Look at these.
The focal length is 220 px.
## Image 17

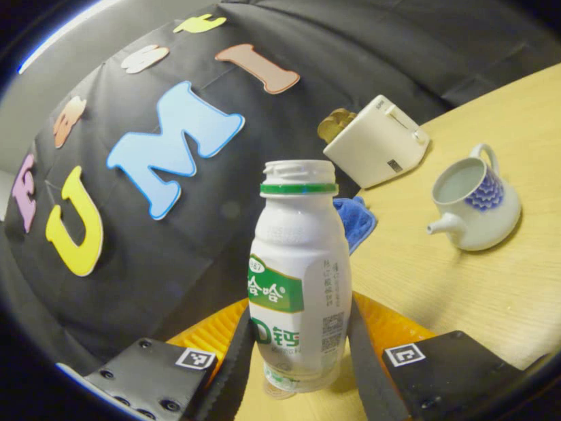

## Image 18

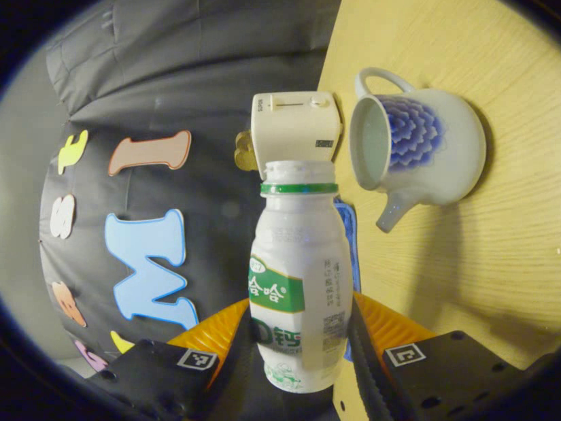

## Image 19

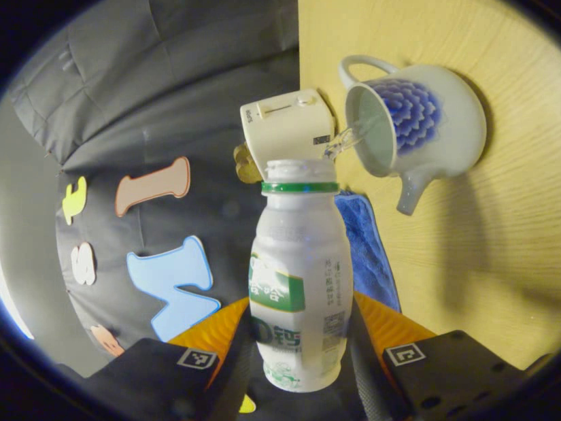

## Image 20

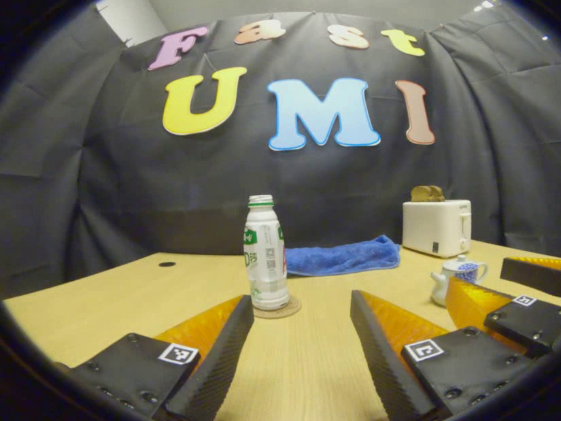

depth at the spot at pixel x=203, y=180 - 733 millimetres
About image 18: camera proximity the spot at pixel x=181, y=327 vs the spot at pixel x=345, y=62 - the spot at pixel x=345, y=62
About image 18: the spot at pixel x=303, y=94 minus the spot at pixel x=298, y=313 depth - 301 millimetres
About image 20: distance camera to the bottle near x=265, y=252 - 331 millimetres
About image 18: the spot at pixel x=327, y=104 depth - 380 millimetres
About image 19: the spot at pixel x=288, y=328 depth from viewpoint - 96 millimetres
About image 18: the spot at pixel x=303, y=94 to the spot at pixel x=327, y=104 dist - 60 millimetres
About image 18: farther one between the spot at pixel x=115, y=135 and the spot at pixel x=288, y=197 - the spot at pixel x=115, y=135
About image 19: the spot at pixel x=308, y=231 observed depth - 96 millimetres
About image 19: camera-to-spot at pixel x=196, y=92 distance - 647 millimetres
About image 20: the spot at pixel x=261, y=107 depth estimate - 711 millimetres
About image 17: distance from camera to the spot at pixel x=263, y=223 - 105 millimetres
